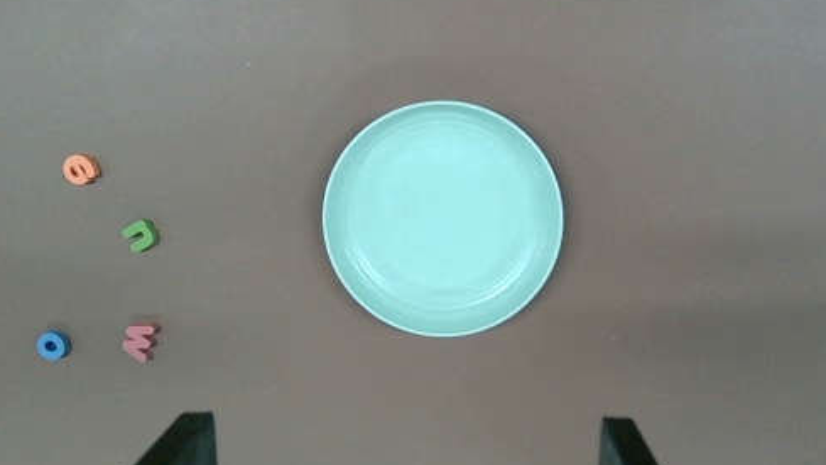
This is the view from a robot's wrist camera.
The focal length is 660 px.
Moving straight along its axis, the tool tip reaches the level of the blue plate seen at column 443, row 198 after 39.7 centimeters.
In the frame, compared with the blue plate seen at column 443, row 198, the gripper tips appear lower.
